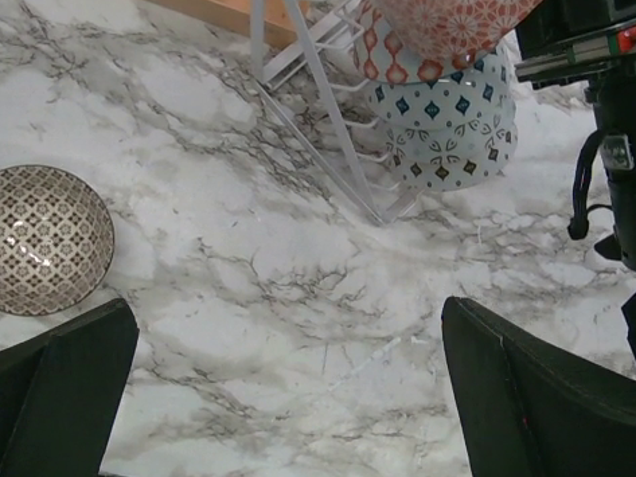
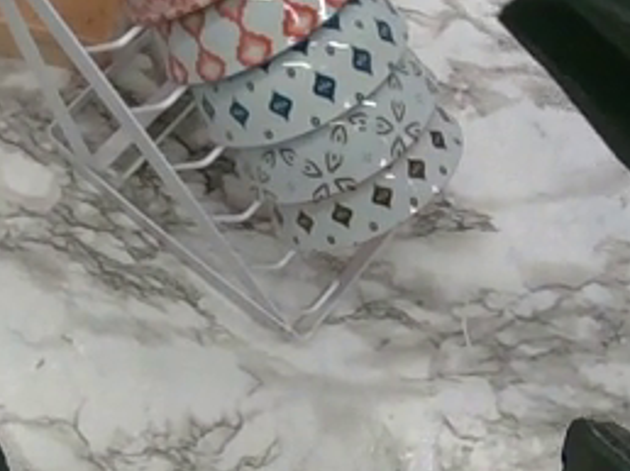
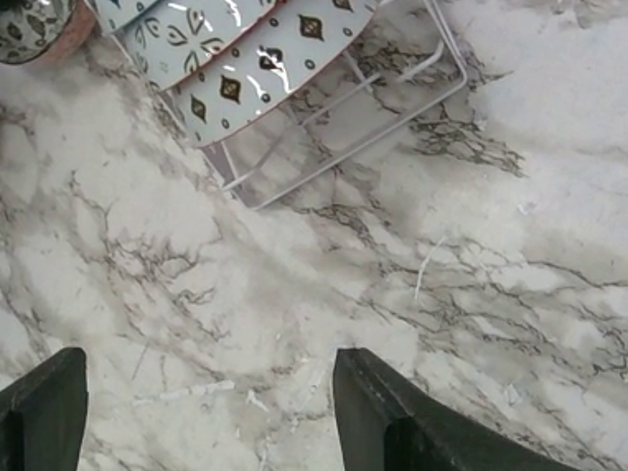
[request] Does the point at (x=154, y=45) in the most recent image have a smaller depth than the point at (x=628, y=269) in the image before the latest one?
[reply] yep
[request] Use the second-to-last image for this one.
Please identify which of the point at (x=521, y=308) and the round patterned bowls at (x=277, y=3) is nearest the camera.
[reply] the round patterned bowls at (x=277, y=3)
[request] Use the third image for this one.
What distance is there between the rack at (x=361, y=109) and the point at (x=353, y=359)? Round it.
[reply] 0.29 metres
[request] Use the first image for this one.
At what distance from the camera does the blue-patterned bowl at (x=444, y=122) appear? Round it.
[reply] 0.39 metres
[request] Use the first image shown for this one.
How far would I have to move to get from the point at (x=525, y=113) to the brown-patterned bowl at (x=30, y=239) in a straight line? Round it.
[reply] 0.53 metres
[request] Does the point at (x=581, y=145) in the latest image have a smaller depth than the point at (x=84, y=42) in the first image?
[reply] yep
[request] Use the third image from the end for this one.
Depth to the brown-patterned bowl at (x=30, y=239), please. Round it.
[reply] 0.44 metres
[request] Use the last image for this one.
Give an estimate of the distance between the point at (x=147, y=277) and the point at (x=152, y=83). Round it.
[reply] 0.20 metres
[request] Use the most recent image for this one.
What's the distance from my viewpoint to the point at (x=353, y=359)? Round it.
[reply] 0.13 metres
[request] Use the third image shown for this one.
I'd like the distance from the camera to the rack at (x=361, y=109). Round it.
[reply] 0.41 metres
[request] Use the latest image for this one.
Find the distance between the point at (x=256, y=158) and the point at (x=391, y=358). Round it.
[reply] 0.16 metres
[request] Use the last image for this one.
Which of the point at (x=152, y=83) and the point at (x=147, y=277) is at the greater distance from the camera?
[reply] the point at (x=147, y=277)
